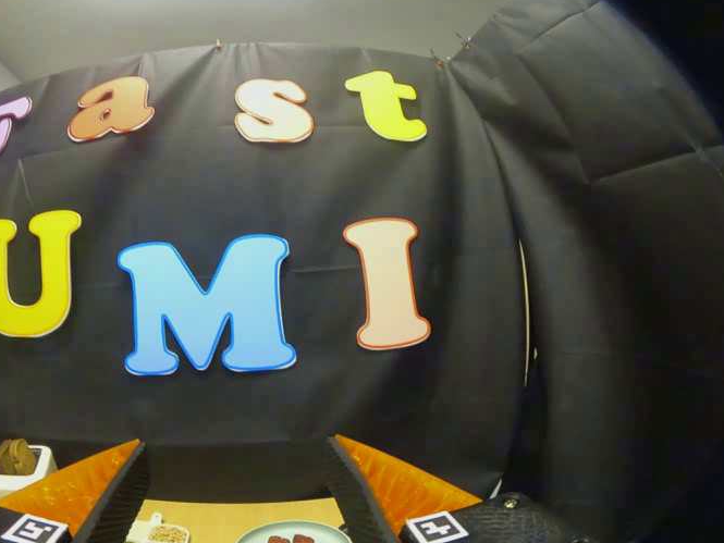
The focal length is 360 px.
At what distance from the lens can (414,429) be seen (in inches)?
28.53

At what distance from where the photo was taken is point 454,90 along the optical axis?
0.930 meters

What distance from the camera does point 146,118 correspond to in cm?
64.7

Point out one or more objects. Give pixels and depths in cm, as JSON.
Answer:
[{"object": "toaster", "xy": [10, 484], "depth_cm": 23.1}]

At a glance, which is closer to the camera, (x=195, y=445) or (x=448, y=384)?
(x=195, y=445)

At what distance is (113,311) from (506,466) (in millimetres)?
1053

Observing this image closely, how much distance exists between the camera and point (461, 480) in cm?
72.6

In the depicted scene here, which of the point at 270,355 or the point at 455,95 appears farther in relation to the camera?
the point at 455,95

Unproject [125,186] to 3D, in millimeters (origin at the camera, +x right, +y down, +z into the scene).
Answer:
(-487, -224, 604)

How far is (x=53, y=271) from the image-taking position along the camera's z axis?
1.665ft

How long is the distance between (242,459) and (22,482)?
44.6 centimetres

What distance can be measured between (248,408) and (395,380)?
31.8 cm

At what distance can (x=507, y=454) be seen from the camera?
747 millimetres

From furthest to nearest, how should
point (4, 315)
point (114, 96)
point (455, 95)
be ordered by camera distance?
1. point (455, 95)
2. point (114, 96)
3. point (4, 315)

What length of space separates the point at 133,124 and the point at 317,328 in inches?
27.16

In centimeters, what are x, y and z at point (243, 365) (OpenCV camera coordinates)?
(-22.3, 20.7, 62.5)

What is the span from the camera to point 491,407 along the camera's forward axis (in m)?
0.760

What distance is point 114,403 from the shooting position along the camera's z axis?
518mm
